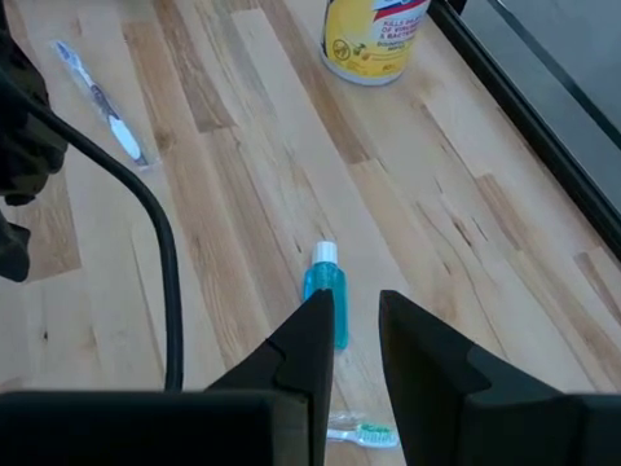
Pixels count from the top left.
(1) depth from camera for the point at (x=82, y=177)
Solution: That's 0.397 m.
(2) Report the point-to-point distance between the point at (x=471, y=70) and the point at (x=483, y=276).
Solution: roughly 0.295 m
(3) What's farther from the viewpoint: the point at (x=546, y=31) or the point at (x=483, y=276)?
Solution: The point at (x=546, y=31), by depth.
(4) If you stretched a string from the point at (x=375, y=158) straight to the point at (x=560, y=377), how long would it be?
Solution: Estimated: 0.269 m.
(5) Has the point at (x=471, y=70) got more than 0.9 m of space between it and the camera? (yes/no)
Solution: No.
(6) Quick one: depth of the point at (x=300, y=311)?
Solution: About 0.091 m from the camera.
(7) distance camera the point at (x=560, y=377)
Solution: Close to 0.358 m.
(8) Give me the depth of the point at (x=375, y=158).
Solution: The depth is 0.452 m.
